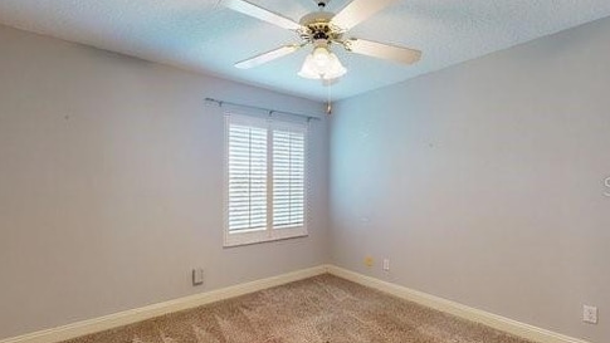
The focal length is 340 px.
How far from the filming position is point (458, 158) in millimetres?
3214

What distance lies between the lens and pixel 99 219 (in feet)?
9.67

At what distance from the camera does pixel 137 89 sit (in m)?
3.19

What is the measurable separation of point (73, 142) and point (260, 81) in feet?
6.04

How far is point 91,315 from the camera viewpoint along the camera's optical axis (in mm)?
2862

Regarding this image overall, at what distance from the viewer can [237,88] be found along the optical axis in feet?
12.6

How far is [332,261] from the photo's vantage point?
178 inches

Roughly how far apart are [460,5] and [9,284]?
3690 millimetres

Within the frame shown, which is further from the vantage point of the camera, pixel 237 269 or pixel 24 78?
pixel 237 269

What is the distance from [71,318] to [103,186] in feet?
3.55

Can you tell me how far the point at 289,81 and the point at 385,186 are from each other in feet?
5.20

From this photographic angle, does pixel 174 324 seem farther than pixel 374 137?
No

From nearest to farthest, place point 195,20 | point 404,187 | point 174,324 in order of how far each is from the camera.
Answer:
point 195,20
point 174,324
point 404,187

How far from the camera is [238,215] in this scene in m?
3.78

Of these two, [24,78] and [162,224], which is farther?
[162,224]

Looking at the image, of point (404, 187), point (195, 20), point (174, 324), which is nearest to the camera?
point (195, 20)

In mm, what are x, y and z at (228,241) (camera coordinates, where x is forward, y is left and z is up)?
(3691, 821, -764)

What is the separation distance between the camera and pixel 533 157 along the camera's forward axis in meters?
2.68

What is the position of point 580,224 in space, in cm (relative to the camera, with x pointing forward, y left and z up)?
(241, -201, -39)

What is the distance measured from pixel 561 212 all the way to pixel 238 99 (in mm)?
3174

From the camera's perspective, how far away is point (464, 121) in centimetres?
318

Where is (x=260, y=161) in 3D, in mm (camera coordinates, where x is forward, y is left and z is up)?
(3971, 501, 108)

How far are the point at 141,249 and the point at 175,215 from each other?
1.39ft
